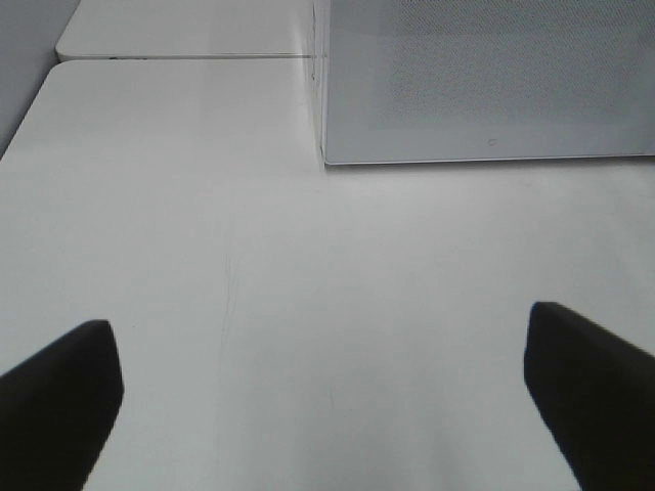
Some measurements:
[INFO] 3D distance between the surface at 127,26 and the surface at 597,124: 642 mm.
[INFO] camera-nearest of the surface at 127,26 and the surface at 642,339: The surface at 642,339.
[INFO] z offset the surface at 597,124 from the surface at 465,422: 142 mm.
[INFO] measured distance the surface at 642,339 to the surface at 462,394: 164 mm.
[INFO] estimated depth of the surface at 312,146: 576 mm.
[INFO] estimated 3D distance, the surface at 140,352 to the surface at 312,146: 288 mm.
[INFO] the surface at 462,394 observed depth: 386 mm.
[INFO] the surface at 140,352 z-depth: 406 mm.
